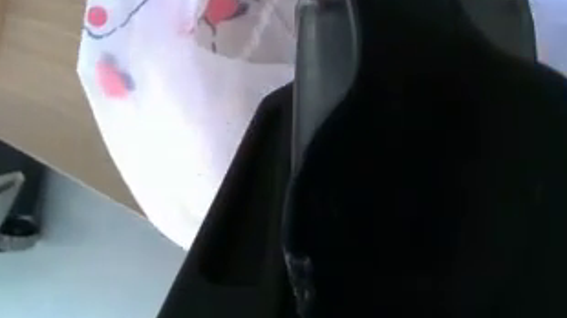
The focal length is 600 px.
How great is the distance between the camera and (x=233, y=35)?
42.5 centimetres

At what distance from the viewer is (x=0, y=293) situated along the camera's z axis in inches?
87.49

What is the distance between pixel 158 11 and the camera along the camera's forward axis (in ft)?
1.20

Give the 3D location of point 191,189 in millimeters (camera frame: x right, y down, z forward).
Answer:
(-57, 19, 387)

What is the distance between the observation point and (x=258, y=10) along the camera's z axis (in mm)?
411

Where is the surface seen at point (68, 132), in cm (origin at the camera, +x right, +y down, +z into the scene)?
(-19.2, -2.5, 55.8)

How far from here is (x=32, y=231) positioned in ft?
7.03

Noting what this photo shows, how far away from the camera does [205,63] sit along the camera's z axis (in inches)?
16.37

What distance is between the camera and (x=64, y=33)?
58.0cm

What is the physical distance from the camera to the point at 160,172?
38.3 centimetres

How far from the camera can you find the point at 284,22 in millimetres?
399

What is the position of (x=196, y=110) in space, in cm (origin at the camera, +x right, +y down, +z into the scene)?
(-5.7, -3.3, 40.7)
